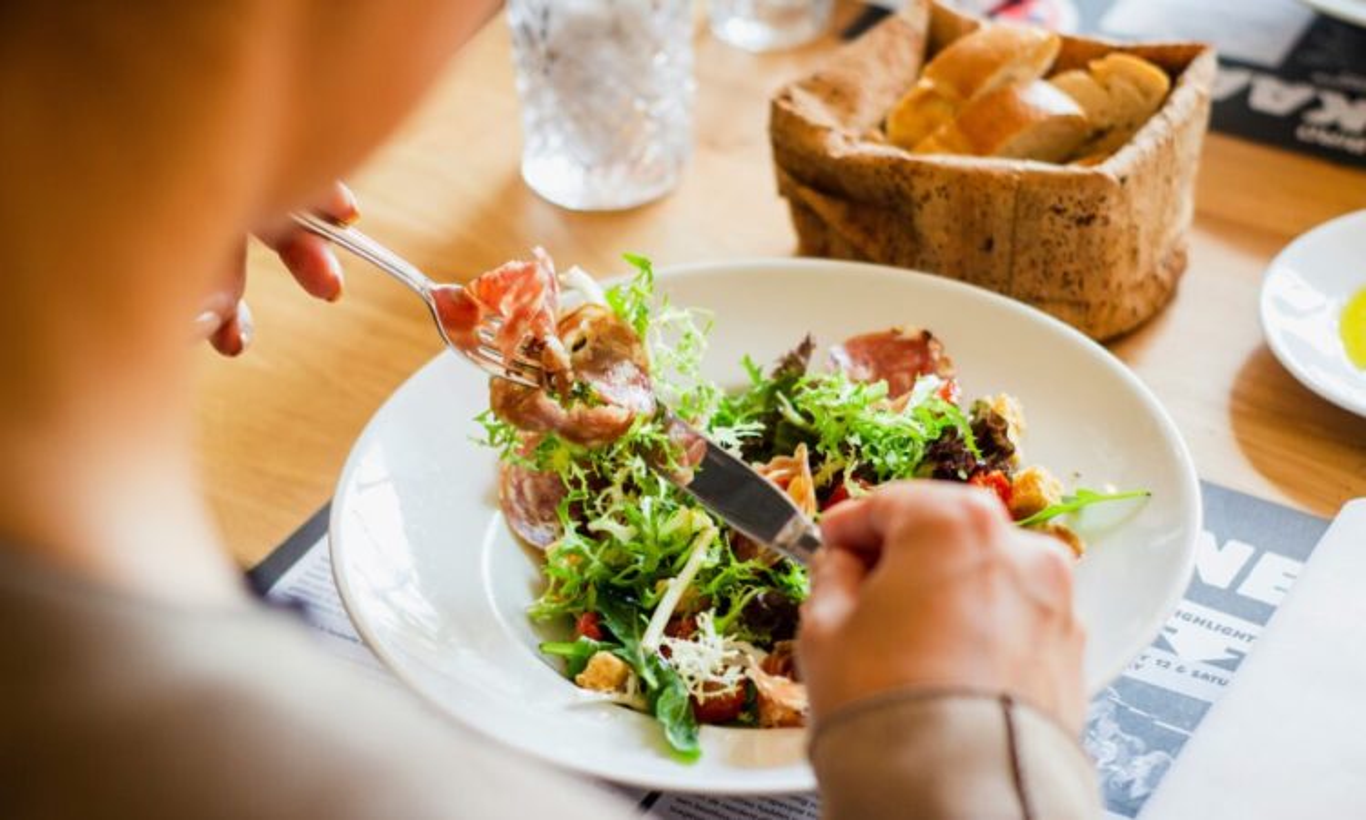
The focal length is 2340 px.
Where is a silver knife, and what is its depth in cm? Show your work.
Position in the image: (740, 494)
Opposite edges: (665, 425), (813, 553)
Size in the image = sqrt((813 - 665)^2 + (553 - 425)^2) = 196 px
Physical size ≈ 6.3 cm
Depth = focal length * physical size / size in the image = 2340 * 6.3 / 196 = 75.2 cm
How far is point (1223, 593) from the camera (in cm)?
81.9
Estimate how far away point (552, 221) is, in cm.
104.7
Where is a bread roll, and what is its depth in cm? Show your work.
Position in the image: (1015, 126)
Opposite edges: (920, 141), (1084, 117)
Size in the image = sqrt((1084 - 920)^2 + (141 - 117)^2) = 166 px
Physical size ≈ 6.7 cm
Depth = focal length * physical size / size in the image = 2340 * 6.7 / 166 = 94.4 cm
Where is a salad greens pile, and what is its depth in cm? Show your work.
Position in the image: (693, 551)
Opposite edges: (545, 644), (933, 376)
Size in the image = sqrt((933 - 545)^2 + (644 - 376)^2) = 472 px
Physical size ≈ 16.2 cm
Depth = focal length * physical size / size in the image = 2340 * 16.2 / 472 = 80.3 cm
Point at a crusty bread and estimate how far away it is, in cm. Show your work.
Position in the image: (969, 77)
Opposite edges: (887, 128), (1049, 31)
Size in the image = sqrt((1049 - 887)^2 + (128 - 31)^2) = 189 px
Physical size ≈ 7.9 cm
Depth = focal length * physical size / size in the image = 2340 * 7.9 / 189 = 97.8 cm
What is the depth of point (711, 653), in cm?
75.2
